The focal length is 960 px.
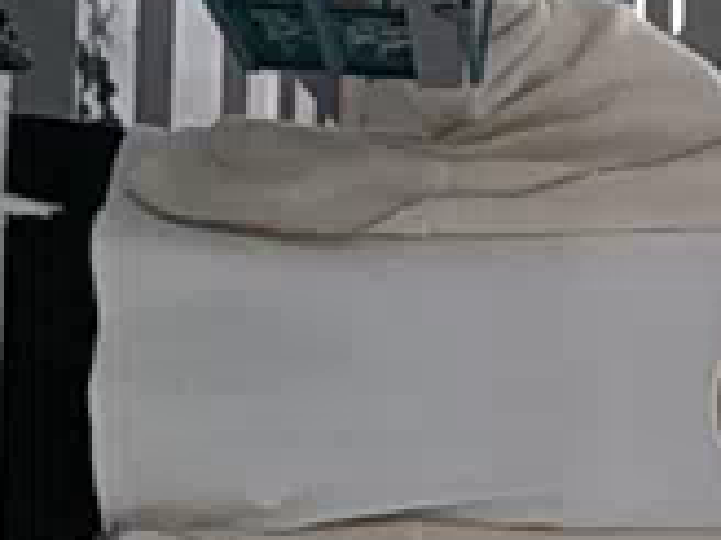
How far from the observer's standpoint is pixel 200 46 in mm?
3531

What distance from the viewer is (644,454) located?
755 millimetres

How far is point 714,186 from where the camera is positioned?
2.453 feet

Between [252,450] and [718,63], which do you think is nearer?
[252,450]

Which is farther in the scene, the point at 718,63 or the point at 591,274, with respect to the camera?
the point at 718,63

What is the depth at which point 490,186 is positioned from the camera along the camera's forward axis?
0.740 meters

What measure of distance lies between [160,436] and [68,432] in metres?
0.084

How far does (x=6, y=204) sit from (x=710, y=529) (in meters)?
0.597

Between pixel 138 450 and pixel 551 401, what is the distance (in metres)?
0.325

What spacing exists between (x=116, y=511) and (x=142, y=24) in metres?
2.468

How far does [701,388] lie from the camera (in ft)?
2.494

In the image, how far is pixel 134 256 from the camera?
73.3 centimetres

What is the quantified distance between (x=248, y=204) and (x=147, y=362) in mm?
145

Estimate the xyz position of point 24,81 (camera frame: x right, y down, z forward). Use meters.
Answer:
(-0.781, -0.437, 2.243)

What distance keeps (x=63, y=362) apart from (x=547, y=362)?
0.381 m

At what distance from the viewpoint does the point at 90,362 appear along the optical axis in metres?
0.753

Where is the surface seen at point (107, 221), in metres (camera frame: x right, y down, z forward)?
(-0.195, -0.037, 0.739)

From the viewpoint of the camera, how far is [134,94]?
9.527 ft

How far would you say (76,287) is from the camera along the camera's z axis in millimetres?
753

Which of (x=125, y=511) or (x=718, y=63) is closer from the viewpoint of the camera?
(x=125, y=511)

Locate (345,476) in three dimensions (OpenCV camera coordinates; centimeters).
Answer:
(-1.2, 16.2, 74.0)
